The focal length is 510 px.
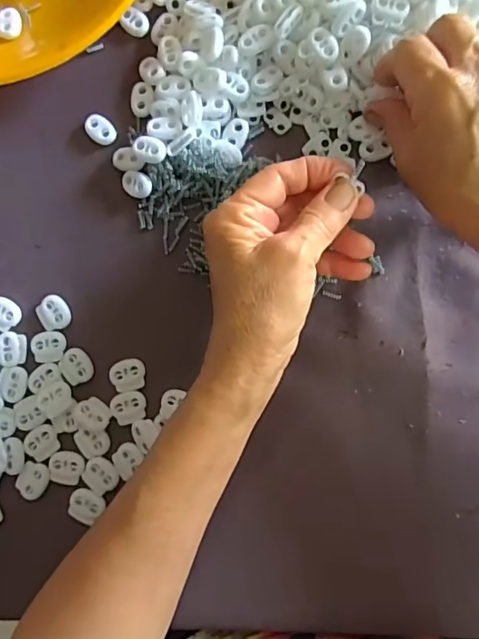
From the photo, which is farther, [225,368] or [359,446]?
[359,446]

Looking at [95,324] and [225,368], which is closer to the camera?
[225,368]

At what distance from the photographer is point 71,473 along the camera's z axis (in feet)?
1.02

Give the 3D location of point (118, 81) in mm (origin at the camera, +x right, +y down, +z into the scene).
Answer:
(-81, -159, 328)

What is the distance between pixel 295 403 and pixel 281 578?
101 millimetres

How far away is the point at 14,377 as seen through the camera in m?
0.32

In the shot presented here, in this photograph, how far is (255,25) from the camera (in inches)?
11.96

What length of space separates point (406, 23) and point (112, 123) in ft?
0.62

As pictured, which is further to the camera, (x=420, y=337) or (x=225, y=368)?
(x=420, y=337)

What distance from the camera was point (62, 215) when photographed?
323 mm

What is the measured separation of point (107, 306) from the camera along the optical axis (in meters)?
0.32

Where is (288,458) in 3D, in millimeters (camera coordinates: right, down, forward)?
(29, 83, 312)

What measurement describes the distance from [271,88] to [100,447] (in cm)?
24.6

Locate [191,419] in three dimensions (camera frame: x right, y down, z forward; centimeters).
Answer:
(-2.3, 4.7, 24.5)

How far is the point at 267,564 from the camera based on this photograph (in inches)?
12.21

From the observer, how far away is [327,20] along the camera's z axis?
0.30m

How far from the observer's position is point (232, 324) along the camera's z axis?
236 millimetres

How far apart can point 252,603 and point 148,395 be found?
13.7cm

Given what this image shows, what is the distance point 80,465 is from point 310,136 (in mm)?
251

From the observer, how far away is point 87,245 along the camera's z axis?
0.32 m

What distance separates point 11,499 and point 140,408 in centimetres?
9.9
